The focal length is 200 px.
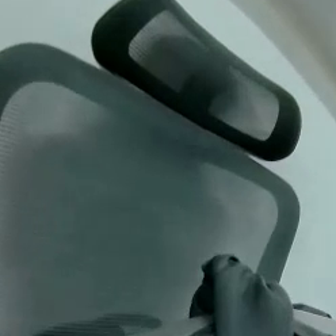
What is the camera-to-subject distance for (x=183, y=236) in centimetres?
27.9

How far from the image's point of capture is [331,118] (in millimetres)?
499

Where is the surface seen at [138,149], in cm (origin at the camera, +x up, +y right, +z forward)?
(2.3, -3.7, 27.9)

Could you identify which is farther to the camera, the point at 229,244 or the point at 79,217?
the point at 229,244

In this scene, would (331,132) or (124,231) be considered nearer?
(124,231)

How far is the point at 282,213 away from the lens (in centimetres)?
34.6

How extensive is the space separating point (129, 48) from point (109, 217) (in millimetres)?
210

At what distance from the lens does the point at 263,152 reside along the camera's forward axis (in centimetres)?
33.8

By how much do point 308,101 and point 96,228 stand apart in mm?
558

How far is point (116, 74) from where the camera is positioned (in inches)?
10.85

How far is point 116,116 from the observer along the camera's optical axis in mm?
273

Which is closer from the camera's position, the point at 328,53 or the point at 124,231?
the point at 124,231

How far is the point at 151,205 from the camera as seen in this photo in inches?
10.72

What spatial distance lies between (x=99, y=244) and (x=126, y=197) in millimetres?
64

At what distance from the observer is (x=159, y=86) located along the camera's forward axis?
297 mm

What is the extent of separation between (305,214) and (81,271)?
525mm

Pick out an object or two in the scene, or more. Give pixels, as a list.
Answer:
- bag [248,327]

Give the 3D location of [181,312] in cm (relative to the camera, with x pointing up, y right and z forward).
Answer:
(-19.9, 0.4, 24.8)
